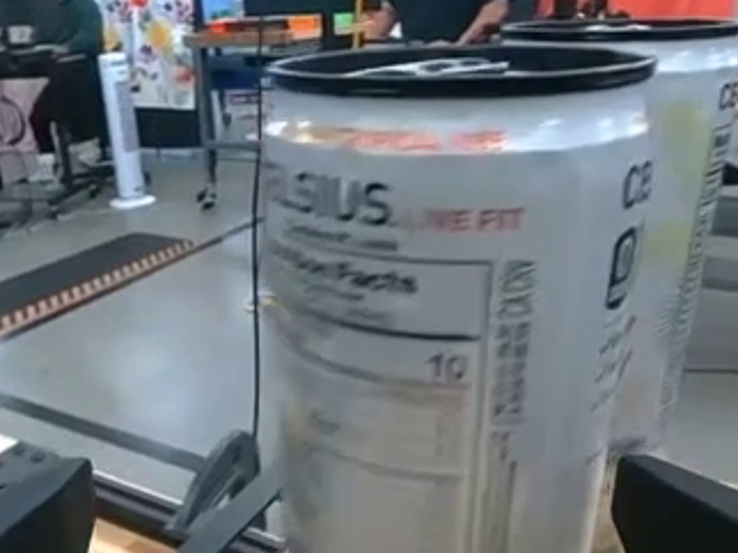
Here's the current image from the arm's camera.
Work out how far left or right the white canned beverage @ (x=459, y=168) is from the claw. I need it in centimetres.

1.0 centimetres to the right.

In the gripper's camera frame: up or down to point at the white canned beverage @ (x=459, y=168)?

Up.

